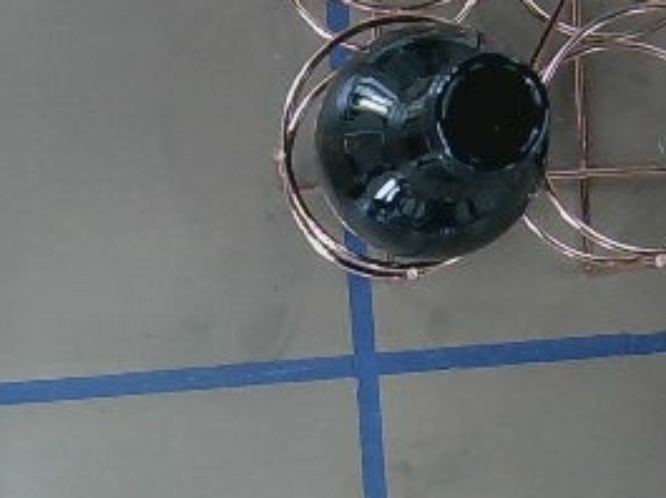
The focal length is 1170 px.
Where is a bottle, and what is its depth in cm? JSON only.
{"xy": [431, 119], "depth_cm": 26.3}
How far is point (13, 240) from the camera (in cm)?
51.7
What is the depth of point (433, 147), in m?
0.27
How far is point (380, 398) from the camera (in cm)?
51.9
